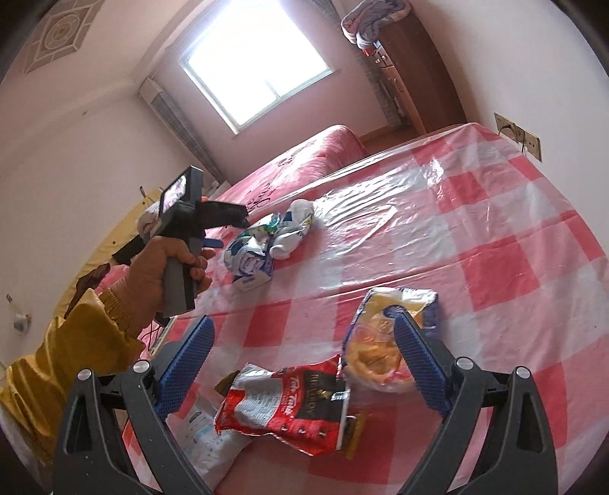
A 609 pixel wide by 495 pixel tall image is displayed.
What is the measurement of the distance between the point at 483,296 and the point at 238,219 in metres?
0.325

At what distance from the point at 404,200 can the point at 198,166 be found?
3.195 metres

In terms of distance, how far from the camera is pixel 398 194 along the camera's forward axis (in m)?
0.266

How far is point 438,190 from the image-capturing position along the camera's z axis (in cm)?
22.7

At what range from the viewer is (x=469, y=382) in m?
0.054

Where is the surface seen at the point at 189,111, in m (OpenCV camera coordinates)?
(-1.534, -1.854, 2.396)

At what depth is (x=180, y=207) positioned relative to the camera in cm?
24.7

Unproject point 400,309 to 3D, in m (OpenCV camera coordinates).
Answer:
(0.066, 0.040, 0.151)

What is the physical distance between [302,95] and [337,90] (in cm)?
38.7

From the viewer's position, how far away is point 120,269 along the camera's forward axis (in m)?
1.421

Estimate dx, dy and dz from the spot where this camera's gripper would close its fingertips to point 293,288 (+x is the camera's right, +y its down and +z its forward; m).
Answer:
(-0.016, 0.003, 0.133)

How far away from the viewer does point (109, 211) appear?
179.5cm

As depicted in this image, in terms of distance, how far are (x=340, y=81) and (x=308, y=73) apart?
380mm

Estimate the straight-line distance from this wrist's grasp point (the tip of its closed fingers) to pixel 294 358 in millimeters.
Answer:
86

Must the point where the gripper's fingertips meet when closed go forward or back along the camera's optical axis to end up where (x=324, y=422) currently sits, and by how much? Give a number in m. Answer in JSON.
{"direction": "back", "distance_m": 0.021}

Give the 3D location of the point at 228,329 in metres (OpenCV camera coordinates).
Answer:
(-0.099, 0.098, 0.278)

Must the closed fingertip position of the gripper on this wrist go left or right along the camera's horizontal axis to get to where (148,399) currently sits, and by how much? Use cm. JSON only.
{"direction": "left", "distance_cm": 4.9}

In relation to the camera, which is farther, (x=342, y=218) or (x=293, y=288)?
(x=342, y=218)

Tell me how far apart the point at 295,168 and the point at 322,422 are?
1034 mm

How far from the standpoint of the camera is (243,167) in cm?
285.0

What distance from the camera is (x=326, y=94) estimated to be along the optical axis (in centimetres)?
206.0

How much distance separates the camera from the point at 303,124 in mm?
2342

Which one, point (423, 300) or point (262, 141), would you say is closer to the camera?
point (423, 300)

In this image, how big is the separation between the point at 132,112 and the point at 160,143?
694mm

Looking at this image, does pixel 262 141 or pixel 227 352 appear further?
pixel 262 141

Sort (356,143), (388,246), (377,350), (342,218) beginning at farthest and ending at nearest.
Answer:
(356,143), (342,218), (388,246), (377,350)

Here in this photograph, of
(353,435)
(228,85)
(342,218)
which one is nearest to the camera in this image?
(353,435)
